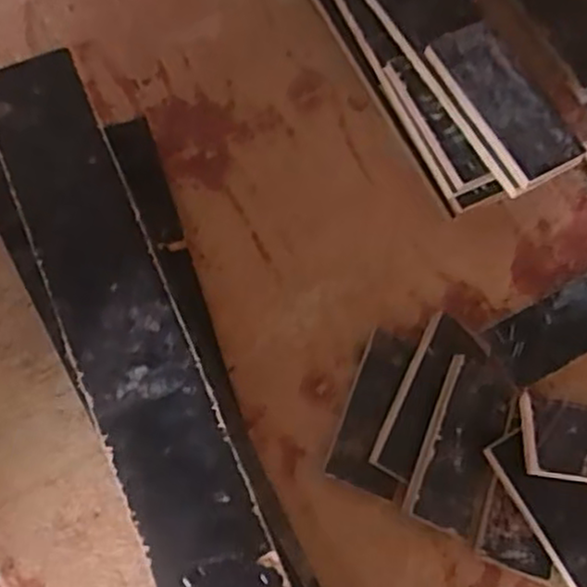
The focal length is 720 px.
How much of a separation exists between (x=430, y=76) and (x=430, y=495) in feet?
1.18

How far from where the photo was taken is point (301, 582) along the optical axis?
504 millimetres

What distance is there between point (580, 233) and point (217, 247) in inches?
13.35

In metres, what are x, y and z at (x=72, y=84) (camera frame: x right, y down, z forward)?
(-0.174, -0.164, 0.560)

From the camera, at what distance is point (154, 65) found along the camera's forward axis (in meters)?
0.69

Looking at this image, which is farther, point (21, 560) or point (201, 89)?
point (201, 89)

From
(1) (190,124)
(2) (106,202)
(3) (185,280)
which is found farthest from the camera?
(1) (190,124)

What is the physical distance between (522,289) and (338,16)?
308mm

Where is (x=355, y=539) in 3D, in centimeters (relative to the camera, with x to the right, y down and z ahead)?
(5.0, 20.2, 59.5)

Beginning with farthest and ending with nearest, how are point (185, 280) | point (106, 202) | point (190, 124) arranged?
point (190, 124)
point (185, 280)
point (106, 202)

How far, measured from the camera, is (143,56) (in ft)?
2.27

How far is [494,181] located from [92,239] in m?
0.36

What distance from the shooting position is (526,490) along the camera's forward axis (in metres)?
0.60

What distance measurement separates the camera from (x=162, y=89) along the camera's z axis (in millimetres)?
675

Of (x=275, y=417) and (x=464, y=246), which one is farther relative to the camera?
(x=464, y=246)

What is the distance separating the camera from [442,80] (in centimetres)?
64.3

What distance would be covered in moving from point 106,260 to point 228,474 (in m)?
0.18

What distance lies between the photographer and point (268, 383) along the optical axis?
61.5 cm

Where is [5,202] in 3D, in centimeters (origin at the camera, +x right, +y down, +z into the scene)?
(-22.2, -7.0, 54.2)

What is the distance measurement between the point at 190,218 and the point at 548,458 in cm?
35.9

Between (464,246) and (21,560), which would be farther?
(464,246)

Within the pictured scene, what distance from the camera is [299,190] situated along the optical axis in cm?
66.4

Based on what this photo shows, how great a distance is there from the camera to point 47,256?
1.731 feet
